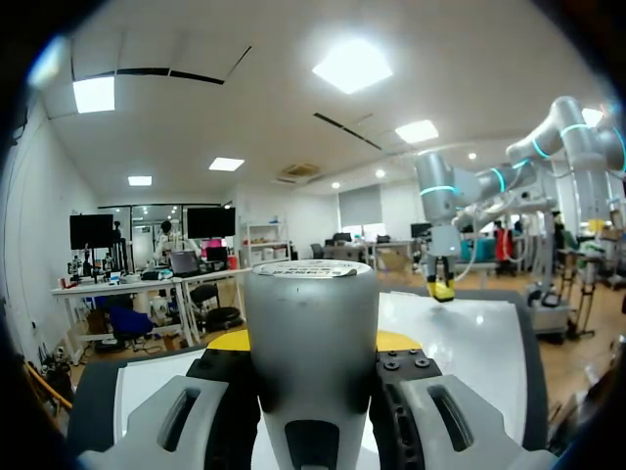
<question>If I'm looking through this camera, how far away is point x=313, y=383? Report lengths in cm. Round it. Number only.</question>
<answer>6</answer>
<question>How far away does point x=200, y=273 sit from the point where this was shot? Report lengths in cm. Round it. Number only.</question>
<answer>189</answer>
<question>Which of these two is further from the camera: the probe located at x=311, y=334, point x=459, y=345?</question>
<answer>point x=459, y=345</answer>
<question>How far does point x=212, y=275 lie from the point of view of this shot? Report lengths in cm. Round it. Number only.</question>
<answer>182</answer>
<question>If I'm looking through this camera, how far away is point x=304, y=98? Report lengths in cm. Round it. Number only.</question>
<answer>201</answer>
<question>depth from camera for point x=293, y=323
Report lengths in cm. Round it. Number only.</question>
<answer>6</answer>
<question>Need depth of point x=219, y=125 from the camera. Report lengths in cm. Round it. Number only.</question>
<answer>230</answer>
